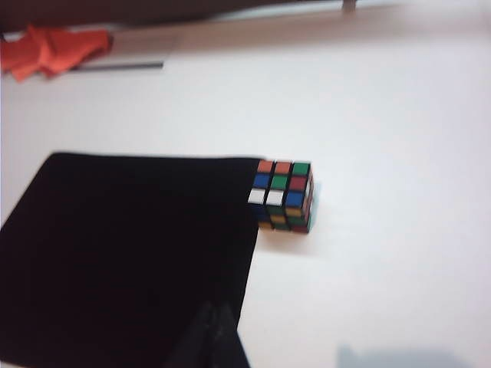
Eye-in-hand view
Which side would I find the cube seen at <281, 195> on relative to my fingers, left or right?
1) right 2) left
1)
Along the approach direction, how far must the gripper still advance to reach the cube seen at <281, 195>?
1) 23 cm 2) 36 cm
1)
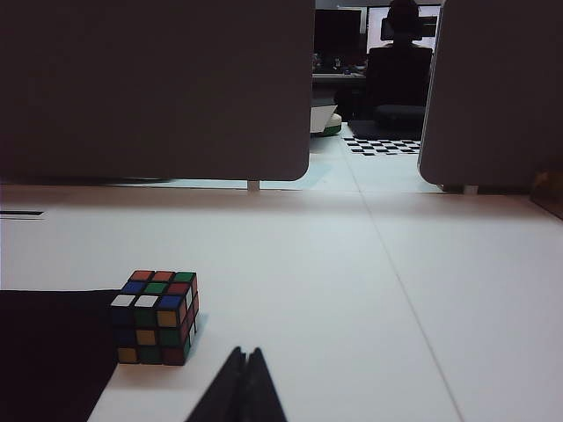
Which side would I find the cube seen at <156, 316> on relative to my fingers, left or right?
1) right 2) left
2)
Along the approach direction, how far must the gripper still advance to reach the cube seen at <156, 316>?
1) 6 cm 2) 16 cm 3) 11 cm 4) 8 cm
2)
